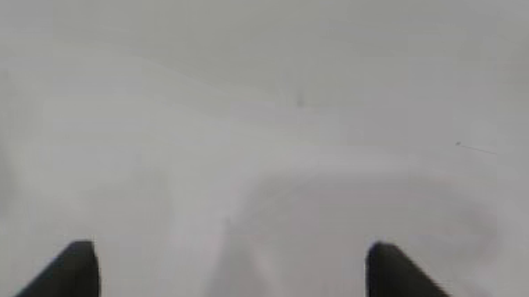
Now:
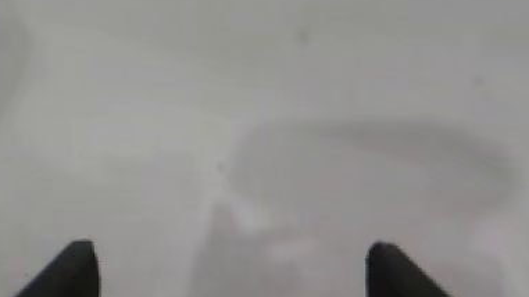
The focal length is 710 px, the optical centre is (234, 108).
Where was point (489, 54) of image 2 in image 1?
[472, 114]
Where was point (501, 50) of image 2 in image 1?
[484, 110]
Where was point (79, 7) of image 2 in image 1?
[97, 69]
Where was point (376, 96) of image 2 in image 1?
[371, 151]
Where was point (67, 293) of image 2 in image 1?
on the gripper
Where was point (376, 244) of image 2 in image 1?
on the gripper
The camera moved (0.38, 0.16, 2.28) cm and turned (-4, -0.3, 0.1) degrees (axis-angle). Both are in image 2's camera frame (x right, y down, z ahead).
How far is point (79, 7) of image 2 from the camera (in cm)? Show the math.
Match in image 1: (97, 69)
Lens distortion: small
With the camera's turn undone = (97, 69) rotated by (4, 0.3, -0.1) degrees = (100, 19)
Shift in x = 100 - 79 = 21 px
Pixels from centre = 100 - 234 = -134 px
Depth = (focal length * move right - pixels from centre * move ahead) / shift = (710 * 0.38 - (-134) * 2.28) / 21 = (269.8 - (-305.52)) / 21 = 575.32 / 21 = 27.4 cm
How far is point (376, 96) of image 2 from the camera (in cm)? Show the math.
Match in image 1: (371, 151)
Lens distortion: small
With the camera's turn undone = (371, 151) rotated by (4, 0.3, -0.1) degrees = (375, 101)
Shift in y = 101 - 96 = 5 px, too small to triangulate
Depth by eye ~ 25.3 cm
